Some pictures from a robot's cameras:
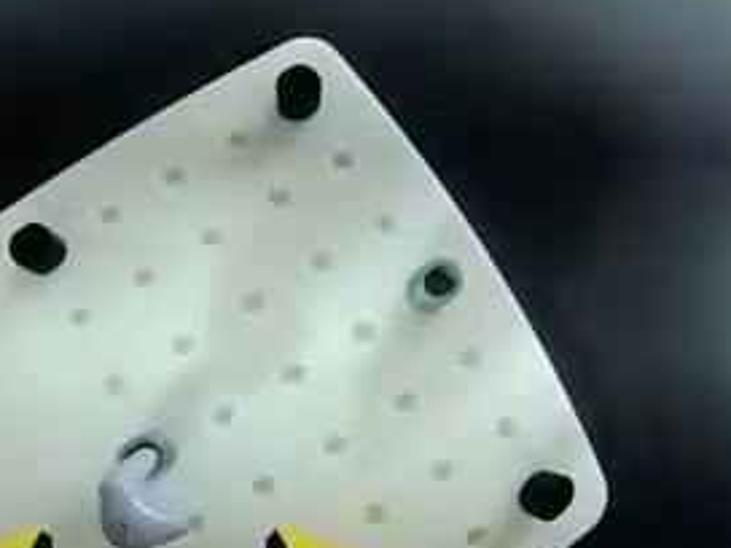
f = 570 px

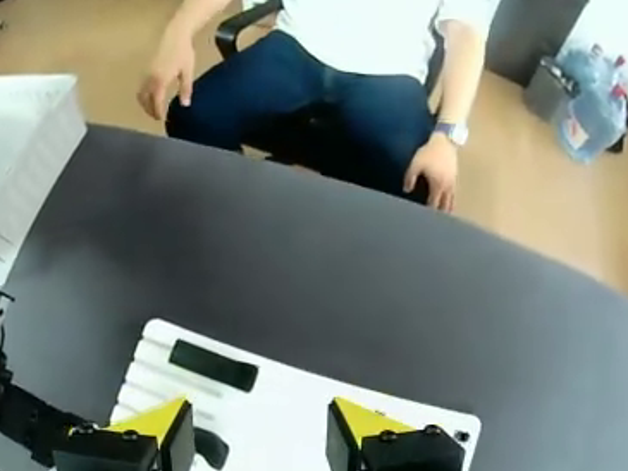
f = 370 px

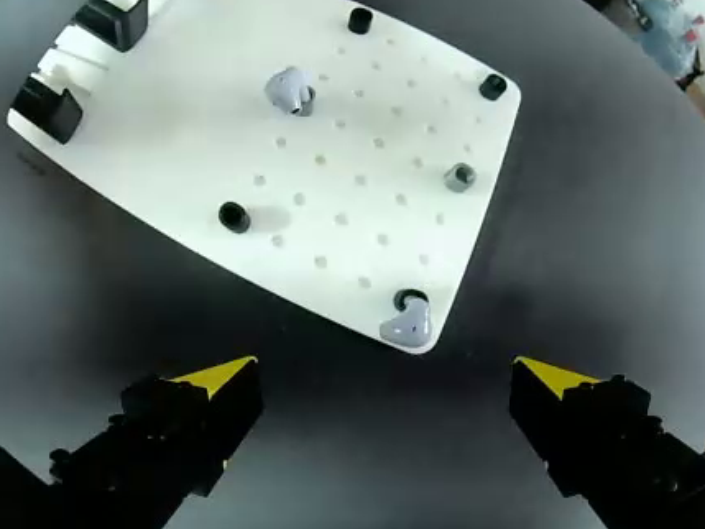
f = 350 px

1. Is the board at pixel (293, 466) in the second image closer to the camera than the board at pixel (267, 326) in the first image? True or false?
False
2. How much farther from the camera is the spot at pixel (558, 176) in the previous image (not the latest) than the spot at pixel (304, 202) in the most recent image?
127.1 centimetres
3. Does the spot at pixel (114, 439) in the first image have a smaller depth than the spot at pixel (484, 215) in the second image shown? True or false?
True
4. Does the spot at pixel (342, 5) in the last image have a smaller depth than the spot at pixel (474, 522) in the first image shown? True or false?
False
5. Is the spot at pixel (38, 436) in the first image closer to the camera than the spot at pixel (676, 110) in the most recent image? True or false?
True
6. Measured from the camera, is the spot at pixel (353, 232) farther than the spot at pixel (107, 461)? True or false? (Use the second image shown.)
True
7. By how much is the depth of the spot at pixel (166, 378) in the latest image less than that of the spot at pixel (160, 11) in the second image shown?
159.5 centimetres
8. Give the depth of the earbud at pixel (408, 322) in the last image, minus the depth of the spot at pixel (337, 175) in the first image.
-3.2 centimetres
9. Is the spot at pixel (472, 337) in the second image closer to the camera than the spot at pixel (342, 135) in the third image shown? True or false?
False
